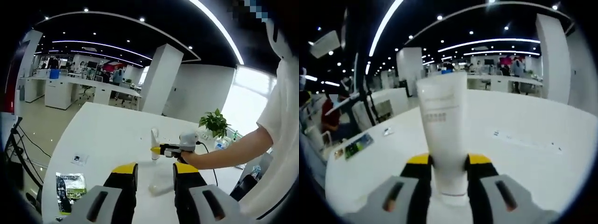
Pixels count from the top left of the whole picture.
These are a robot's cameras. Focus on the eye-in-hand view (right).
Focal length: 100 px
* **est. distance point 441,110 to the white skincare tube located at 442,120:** 0.9 cm
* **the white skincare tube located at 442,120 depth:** 8.4 cm
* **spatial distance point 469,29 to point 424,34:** 188.3 cm
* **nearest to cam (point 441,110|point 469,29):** Point 441,110
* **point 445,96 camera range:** 8.2 cm
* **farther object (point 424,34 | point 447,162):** Point 424,34
